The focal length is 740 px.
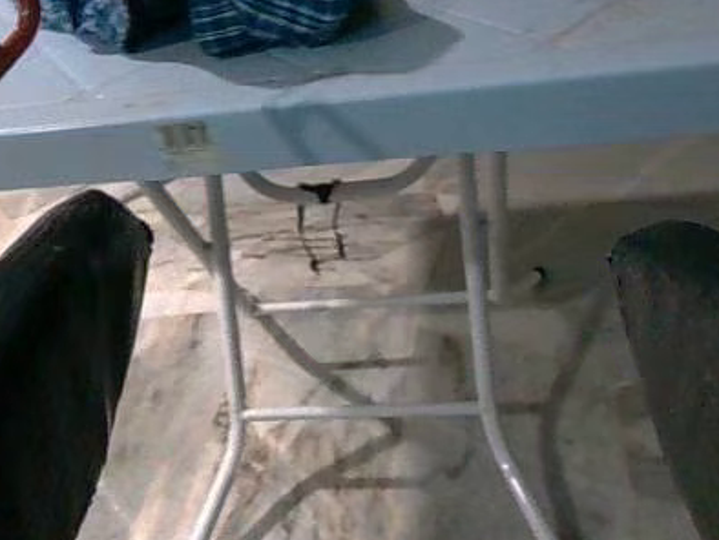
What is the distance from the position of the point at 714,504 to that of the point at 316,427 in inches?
43.67

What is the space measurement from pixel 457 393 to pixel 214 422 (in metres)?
0.392

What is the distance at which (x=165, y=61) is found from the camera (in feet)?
1.586

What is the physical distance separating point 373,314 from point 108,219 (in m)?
1.253

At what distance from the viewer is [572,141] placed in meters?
0.403

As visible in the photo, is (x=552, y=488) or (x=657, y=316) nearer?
(x=657, y=316)

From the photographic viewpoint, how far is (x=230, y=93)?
42.4 cm

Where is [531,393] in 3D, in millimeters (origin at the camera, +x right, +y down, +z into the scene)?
(260, 185, 1146)

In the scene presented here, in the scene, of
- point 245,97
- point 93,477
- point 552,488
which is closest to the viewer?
point 93,477

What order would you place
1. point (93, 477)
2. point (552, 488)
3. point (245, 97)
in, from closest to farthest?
point (93, 477) → point (245, 97) → point (552, 488)

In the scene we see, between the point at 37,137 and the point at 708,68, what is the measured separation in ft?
1.224

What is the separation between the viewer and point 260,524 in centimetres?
104.6

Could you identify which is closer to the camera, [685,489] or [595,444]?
[685,489]

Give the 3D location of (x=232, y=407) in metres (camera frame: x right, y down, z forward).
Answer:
(-0.174, 0.187, 1.010)

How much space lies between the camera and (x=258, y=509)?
1065 mm

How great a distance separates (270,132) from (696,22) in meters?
0.245

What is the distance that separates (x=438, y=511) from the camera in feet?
3.345

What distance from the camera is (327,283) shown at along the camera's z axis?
1.425 m

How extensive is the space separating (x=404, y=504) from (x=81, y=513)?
39.64 inches

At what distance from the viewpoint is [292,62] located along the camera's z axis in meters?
0.448

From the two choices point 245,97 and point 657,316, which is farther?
point 245,97

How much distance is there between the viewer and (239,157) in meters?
0.424

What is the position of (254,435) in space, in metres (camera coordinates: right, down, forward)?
(-0.167, 0.260, 1.173)
